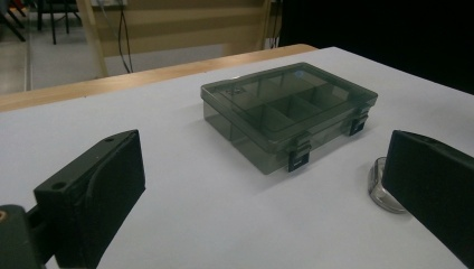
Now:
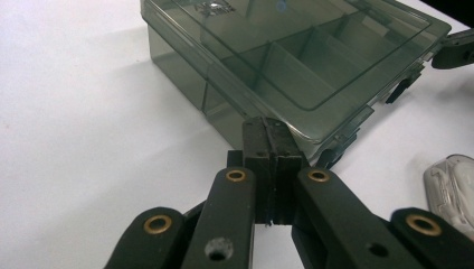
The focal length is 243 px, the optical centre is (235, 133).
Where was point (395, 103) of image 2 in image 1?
[357, 135]
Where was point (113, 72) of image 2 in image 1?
[185, 125]
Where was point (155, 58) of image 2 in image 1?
[206, 117]
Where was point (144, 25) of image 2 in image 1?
[202, 101]
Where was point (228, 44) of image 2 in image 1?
[241, 106]
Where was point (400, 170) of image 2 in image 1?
[352, 170]
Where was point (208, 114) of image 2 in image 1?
[233, 142]
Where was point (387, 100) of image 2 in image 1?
[349, 133]
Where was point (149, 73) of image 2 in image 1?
[202, 125]
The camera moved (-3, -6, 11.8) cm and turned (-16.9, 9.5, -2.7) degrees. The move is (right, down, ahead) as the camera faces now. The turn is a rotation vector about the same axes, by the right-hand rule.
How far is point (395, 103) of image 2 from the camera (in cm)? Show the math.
Match in image 1: (357, 135)
Lens distortion: small
Without the rotation = (357, 135) rotated by (16.9, -9.5, 2.7) degrees = (315, 68)
Disparity in x = 315 - 395 = -80 px
Pixels from centre = 315 - 235 = 80 px
Depth = (focal length * move right - pixels from centre * move ahead) / disparity = (243 * (-3) - 80 * 11.8) / (-80) = (-729 - 944) / (-80) = -1673 / (-80) = 20.9 cm
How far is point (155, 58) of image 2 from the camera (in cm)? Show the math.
Match in image 1: (206, 117)
Lens distortion: small
Without the rotation = (206, 117) rotated by (16.9, -9.5, 2.7) degrees = (163, 37)
Disparity in y = 37 - 58 = -21 px
Pixels from centre = 37 - 133 = -96 px
Depth = (focal length * move down - pixels from centre * move ahead) / disparity = (243 * (-6) - (-96) * 11.8) / (-21) = (-1458 - (-1132.8)) / (-21) = -325.2 / (-21) = 15.5 cm
